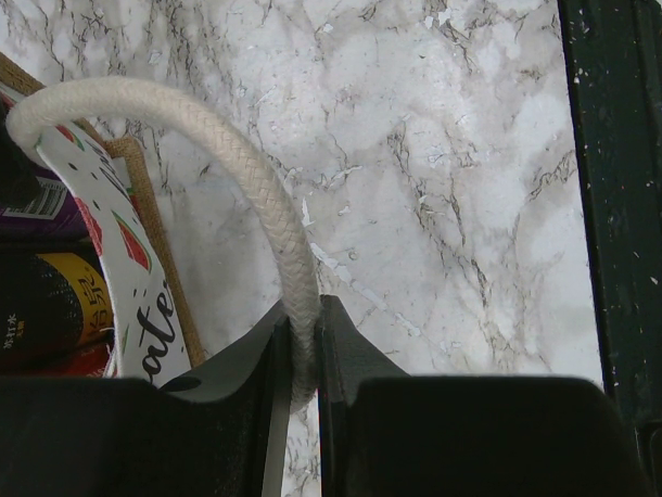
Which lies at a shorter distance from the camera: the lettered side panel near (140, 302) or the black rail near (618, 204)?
That's the lettered side panel.
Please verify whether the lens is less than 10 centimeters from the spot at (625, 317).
Nope.
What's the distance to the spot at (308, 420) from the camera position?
Maybe 27.1 centimeters.
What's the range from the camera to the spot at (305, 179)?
The spot at (305, 179) sits about 28.3 centimeters away.
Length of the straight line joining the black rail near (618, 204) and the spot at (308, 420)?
23.8 centimeters or so.
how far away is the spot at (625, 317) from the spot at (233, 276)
They're about 24.8 centimeters apart.
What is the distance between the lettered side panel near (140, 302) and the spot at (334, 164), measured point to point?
I'd say 15.9 centimeters.
